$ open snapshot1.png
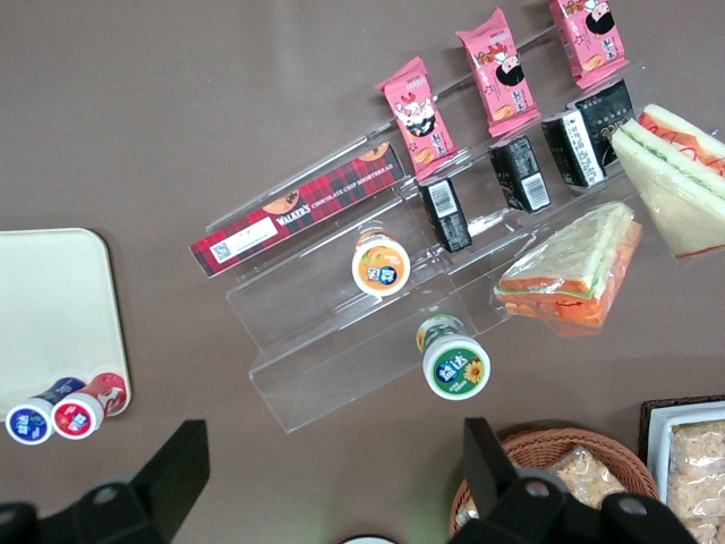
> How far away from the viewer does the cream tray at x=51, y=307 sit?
58.7 centimeters.
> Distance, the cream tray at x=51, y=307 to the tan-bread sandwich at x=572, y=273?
64.1 centimeters.
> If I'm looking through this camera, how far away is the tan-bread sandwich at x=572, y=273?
33.5 centimeters.
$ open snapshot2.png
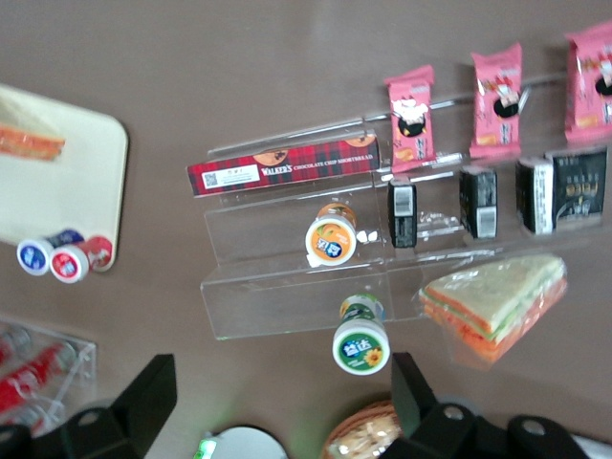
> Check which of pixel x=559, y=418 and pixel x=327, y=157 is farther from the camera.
Pixel x=559, y=418.
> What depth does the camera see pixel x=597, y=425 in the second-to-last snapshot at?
63.6 centimeters.
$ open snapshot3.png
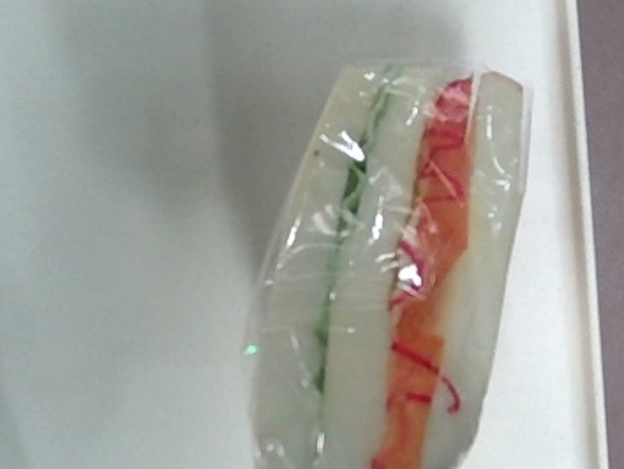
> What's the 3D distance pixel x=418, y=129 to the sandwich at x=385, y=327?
4.9 centimeters.
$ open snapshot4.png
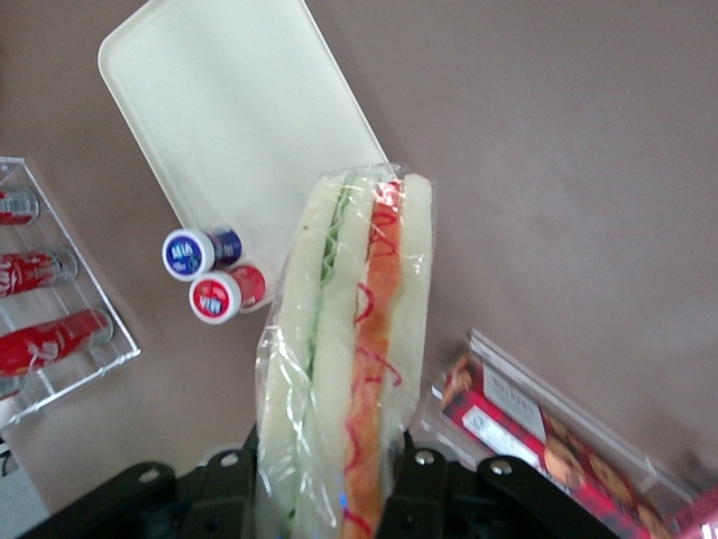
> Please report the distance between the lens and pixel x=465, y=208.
47.3 centimeters.
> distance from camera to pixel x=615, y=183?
43.6 centimeters.
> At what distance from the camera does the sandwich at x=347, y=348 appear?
13.3 centimeters.
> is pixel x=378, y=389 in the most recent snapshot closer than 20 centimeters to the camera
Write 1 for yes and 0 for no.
1
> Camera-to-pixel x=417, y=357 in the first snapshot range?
45.8 centimeters.
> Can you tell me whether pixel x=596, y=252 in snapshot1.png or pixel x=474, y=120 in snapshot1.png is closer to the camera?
Pixel x=596, y=252 in snapshot1.png.
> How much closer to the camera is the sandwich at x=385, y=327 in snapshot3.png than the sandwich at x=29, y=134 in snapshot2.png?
42.5 centimeters.
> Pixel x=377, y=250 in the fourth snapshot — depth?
15.5 centimeters.
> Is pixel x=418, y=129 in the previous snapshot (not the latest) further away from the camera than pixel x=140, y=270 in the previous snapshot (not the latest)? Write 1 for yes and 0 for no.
0
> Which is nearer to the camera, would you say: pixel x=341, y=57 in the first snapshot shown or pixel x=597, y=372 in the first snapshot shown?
Pixel x=341, y=57 in the first snapshot shown.
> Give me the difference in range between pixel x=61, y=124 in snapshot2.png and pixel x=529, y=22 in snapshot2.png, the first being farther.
13.0 centimeters.
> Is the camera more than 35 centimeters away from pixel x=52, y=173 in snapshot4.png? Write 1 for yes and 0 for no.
1
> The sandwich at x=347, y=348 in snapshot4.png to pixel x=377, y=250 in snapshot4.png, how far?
3.9 centimeters.
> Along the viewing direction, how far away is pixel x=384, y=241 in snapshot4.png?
15.7 centimeters.
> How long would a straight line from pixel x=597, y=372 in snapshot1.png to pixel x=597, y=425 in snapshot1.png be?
8.5 centimeters.
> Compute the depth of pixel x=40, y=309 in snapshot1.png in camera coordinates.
58.8 centimeters.
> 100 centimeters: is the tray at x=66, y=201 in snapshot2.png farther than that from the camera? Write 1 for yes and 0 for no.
0
